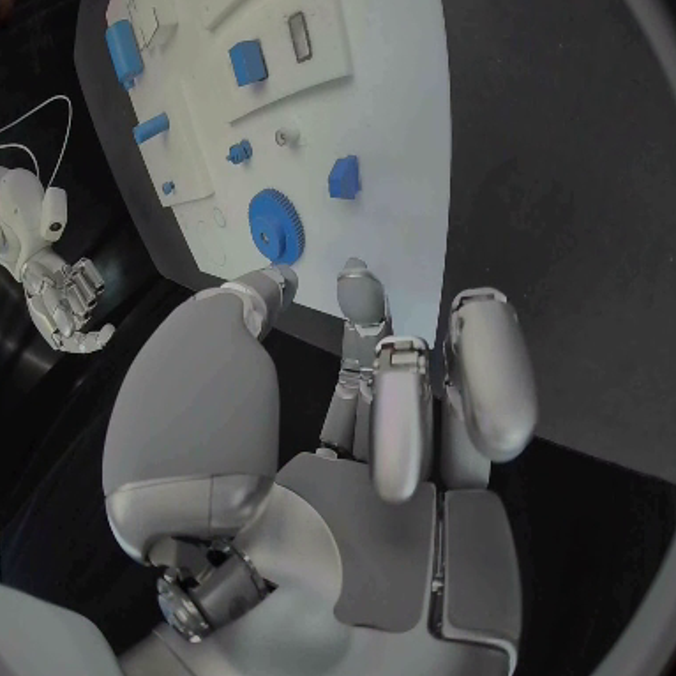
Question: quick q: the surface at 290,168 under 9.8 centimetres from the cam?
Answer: no

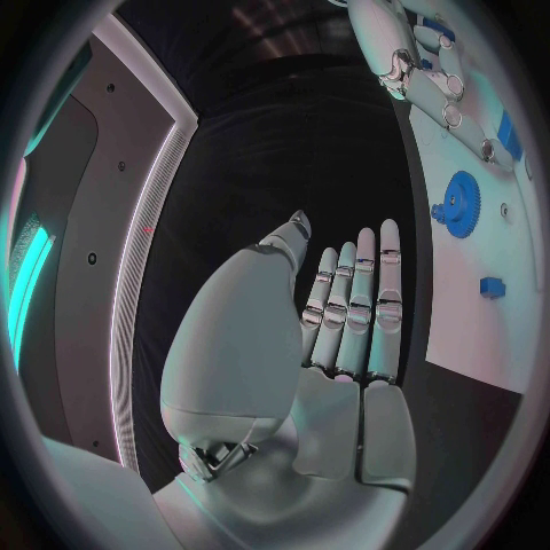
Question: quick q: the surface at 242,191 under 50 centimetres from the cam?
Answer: no

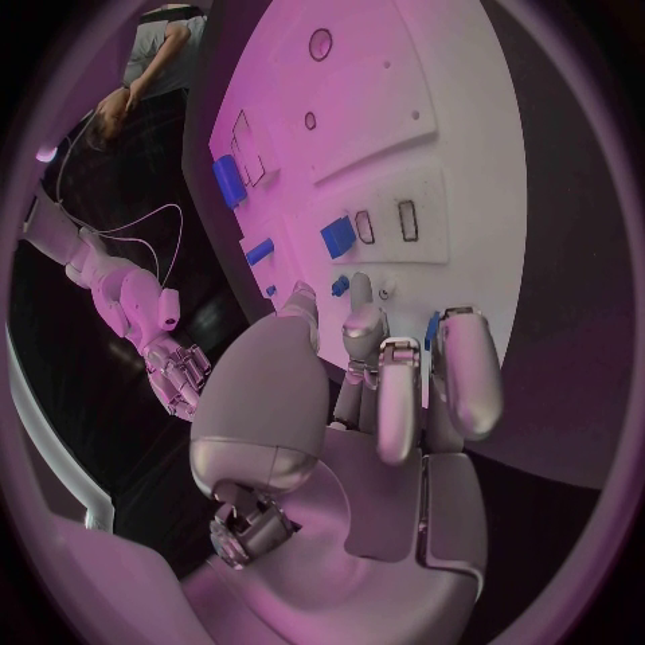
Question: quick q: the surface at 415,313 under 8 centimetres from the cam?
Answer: no

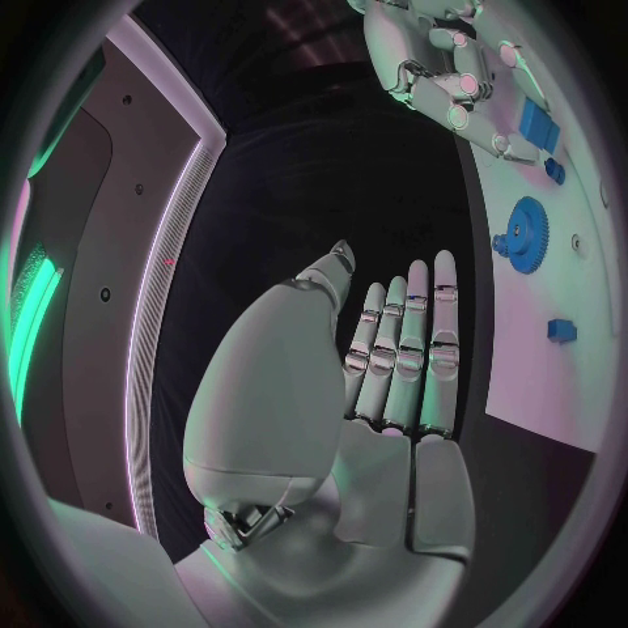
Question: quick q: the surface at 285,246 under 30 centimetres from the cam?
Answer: no

